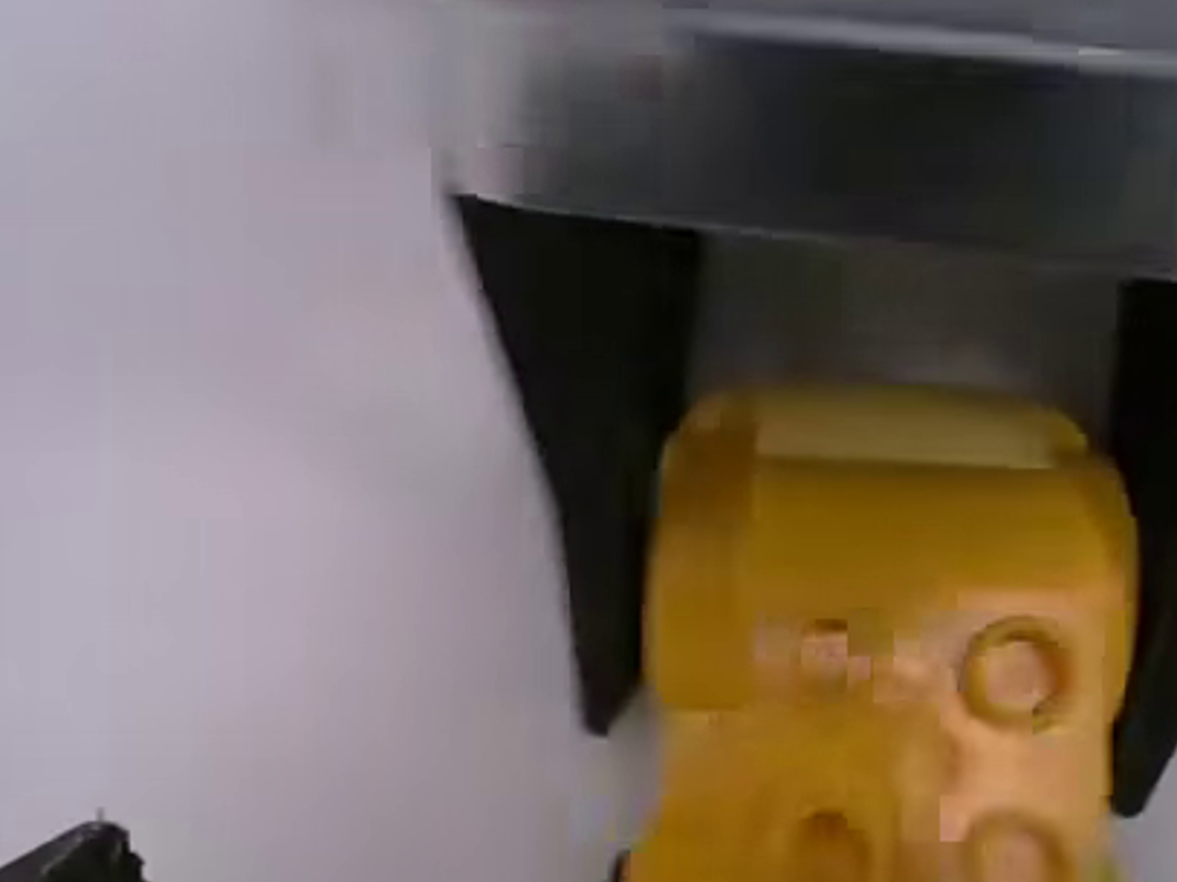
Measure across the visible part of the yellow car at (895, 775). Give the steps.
Actual span ≈ 5.0 cm
Opposite edges: (657, 775), (1109, 775)
Span in the image = 1109 - 657 = 452 px
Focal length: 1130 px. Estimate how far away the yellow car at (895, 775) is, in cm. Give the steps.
Distance = focal length * actual span / span in the image = 1130 * 5.0 / 452 = 12.5 cm
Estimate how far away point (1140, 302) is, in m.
0.162
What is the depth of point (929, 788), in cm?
12.0
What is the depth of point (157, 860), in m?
0.160
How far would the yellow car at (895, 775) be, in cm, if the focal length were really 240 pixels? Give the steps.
Distance = focal length * actual span / span in the image = 240 * 5.0 / 452 = 2.7 cm
